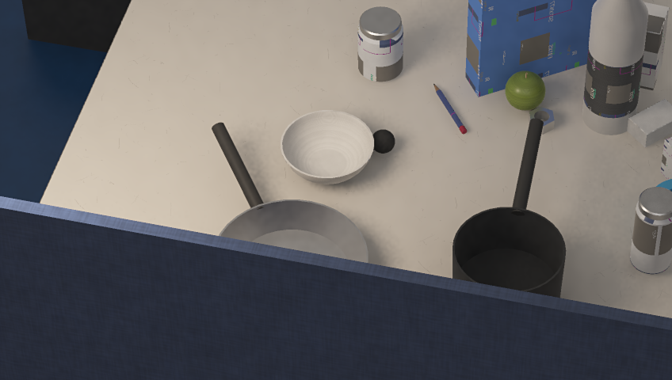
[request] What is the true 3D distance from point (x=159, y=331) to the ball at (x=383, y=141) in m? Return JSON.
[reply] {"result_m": 0.59}
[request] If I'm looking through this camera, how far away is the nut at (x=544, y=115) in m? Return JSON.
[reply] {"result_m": 3.70}
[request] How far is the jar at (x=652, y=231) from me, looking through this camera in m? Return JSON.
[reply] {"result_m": 3.41}
